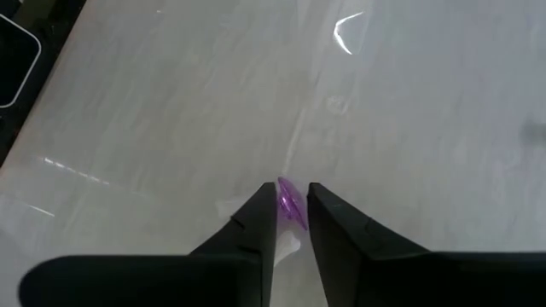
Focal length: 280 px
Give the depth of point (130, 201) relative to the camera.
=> 13.0 cm
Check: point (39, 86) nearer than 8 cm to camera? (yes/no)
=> No
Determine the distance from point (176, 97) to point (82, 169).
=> 5.9 cm
